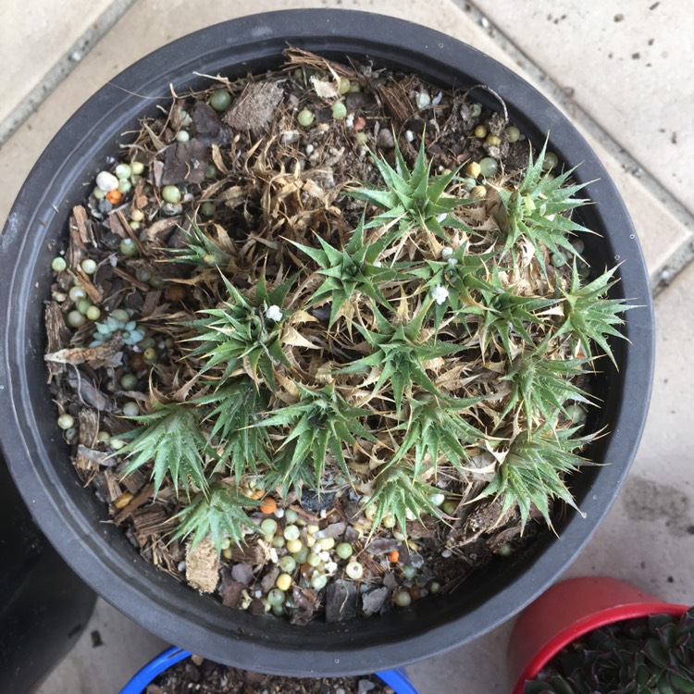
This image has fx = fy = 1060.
Query: Give me the range from the camera to the spiky succulent plant at pixel (392,356).
Result: about 22.0 centimeters
Query: What would a ruler say the spiky succulent plant at pixel (392,356) is, lengthwise?
Result: about 11.5 centimeters
